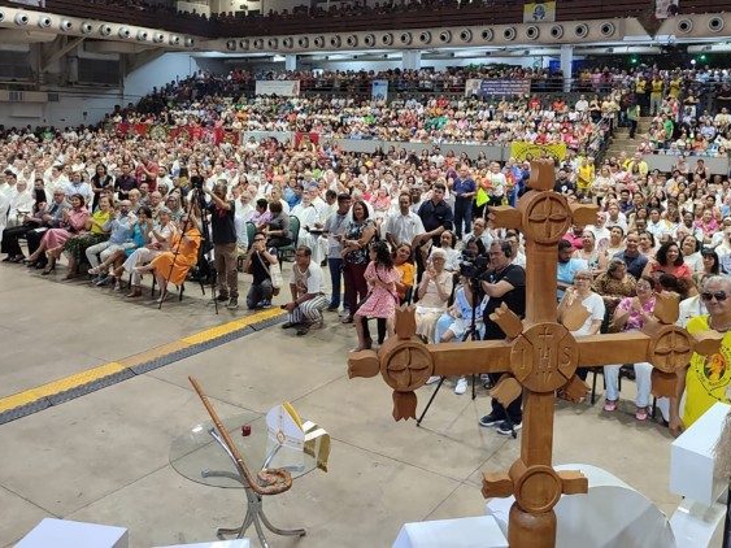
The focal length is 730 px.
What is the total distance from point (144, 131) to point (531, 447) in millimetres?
30521

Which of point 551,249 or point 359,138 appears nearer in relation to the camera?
point 551,249

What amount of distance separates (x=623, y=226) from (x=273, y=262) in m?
5.37

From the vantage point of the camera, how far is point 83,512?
190 inches

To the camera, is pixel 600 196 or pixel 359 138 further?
pixel 359 138

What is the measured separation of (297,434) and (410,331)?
2285 mm

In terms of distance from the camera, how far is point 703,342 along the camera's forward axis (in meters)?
2.05

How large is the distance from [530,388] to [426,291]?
600 centimetres

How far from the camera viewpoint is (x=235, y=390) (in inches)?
275

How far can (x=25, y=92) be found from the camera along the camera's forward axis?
33159 mm

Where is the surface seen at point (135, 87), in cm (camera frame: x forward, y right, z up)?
(3873, -1210, 982)

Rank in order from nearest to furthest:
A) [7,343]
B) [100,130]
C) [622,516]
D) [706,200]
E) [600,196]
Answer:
1. [622,516]
2. [7,343]
3. [706,200]
4. [600,196]
5. [100,130]

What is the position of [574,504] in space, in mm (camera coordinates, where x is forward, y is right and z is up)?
(2368, 684, -754)

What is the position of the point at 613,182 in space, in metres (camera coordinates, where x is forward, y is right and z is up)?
(17.30, 5.94, 2.19)

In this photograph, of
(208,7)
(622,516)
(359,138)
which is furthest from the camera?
(208,7)

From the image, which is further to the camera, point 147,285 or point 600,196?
point 600,196

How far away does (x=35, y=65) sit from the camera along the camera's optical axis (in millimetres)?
34032

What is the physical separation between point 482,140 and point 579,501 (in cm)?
2155

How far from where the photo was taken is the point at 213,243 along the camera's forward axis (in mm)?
9963

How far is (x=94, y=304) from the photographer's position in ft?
33.0

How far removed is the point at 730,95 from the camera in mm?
23310

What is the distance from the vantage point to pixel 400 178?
16360 millimetres

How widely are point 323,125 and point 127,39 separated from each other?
11798 mm
